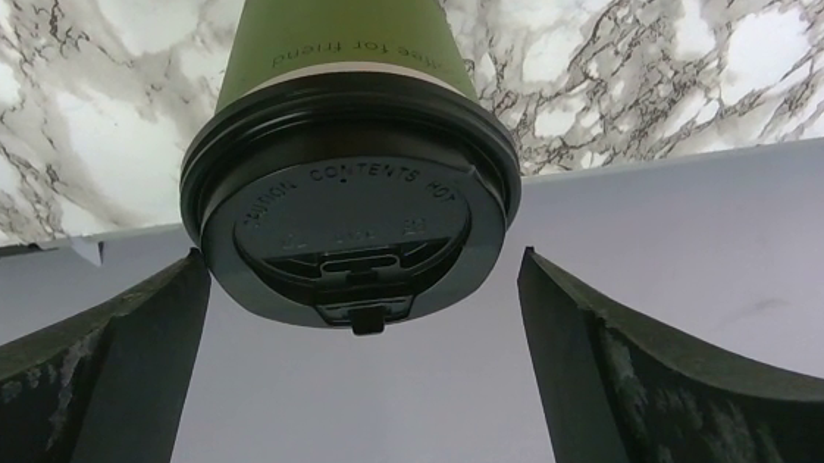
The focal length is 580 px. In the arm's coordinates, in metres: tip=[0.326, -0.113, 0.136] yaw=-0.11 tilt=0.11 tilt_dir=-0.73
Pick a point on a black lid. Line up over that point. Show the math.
Black lid: pixel (348, 199)
Spot straight below the gripper: (360, 258)
Gap right in the picture: about -0.001 m
Gap up in the picture: about 0.026 m
Picture right, in the arm's axes = (cos(yaw), sin(yaw)) = (cos(-0.11), sin(-0.11)) = (0.994, -0.110)
Picture up, in the arm's axes = (-sin(yaw), cos(yaw)) = (0.110, 0.994)
Move = gap right * picture right + gap up * picture up = -0.001 * (0.994, -0.110) + 0.026 * (0.110, 0.994) = (0.002, 0.026) m
Goal = tip + move = (0.326, -0.113) + (0.002, 0.026) = (0.328, -0.087) m
Length of the move = sqrt(0.002^2 + 0.026^2) = 0.026 m
Lined up before the move (within 0.02 m)? 0.026 >= 0.02, so no
